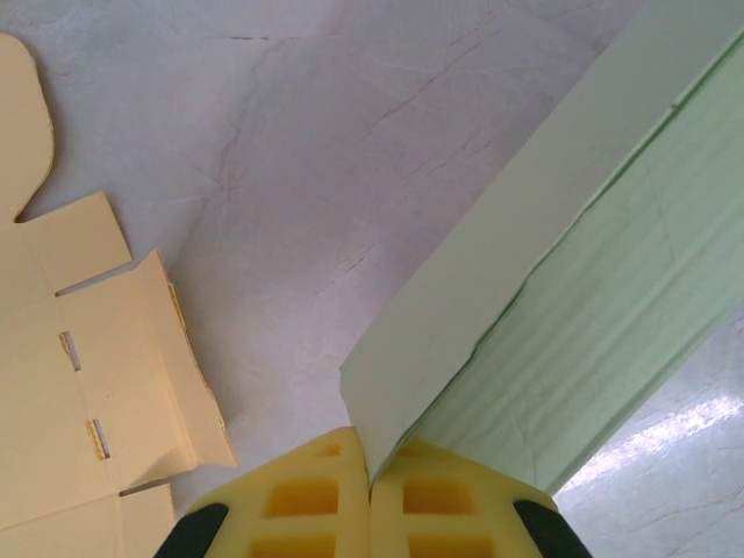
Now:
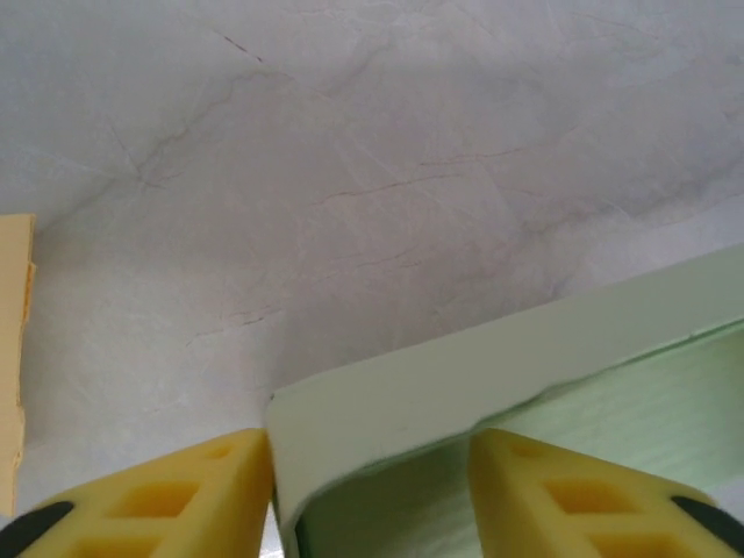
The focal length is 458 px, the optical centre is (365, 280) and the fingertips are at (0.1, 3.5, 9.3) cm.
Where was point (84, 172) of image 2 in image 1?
[184, 203]
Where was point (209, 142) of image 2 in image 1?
[258, 131]
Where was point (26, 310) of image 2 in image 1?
[180, 318]
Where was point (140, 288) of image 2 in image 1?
[258, 274]
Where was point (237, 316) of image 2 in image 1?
[341, 265]
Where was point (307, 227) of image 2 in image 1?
[367, 161]
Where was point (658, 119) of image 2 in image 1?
out of view
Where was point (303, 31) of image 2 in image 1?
out of view
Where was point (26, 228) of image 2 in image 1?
[157, 260]
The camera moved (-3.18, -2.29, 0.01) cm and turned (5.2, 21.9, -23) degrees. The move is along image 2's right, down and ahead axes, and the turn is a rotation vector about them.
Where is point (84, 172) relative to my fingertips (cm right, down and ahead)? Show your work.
Same point in image 1: (184, 203)
Lens distortion: small
Corrected for the turn = (184, 203) rotated by (-5.2, -21.9, 23) degrees = (-3, 112)
Parallax in x = -3 - 84 = -87 px
Pixels from centre = -3 - 365 = -368 px
Depth = (focal length * move right - pixels from centre * move ahead) / parallax = (458 * (-3.18) - (-368) * 0.01) / (-87) = (-1456.44 - (-3.68)) / (-87) = -1452.76 / (-87) = 16.7 cm
Right of the camera = (x - centre x) * depth / focal length = (84 - 365) * 16.7 / 458 = -10.2 cm
Down from the camera = (y - centre y) * depth / focal length = (172 - 280) * 16.7 / 458 = -3.9 cm
Offset = (right, down, depth) - fingertips = (-10.2, -3.9, 16.7) - (0.1, 3.5, 9.3) = (-10.3, -7.4, 7.4) cm
If I closed now, would that point be between the fingertips? no
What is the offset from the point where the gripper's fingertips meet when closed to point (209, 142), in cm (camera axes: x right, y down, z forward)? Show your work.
Same point in image 1: (258, 131)
Lens distortion: small
Corrected for the turn = (258, 131) rotated by (-5.2, -21.9, 23) degrees = (130, 86)
Parallax in x = 130 - 209 = -79 px
Pixels from centre = 130 - 365 = -235 px
Depth = (focal length * move right - pixels from centre * move ahead) / parallax = (458 * (-3.18) - (-235) * 0.01) / (-79) = (-1456.44 - (-2.35)) / (-79) = -1454.09 / (-79) = 18.4 cm
Right of the camera = (x - centre x) * depth / focal length = (209 - 365) * 18.4 / 458 = -6.3 cm
Down from the camera = (y - centre y) * depth / focal length = (142 - 280) * 18.4 / 458 = -5.5 cm
Offset = (right, down, depth) - fingertips = (-6.3, -5.5, 18.4) - (0.1, 3.5, 9.3) = (-6.4, -9.0, 9.1) cm
If I closed now, would that point be between the fingertips? no
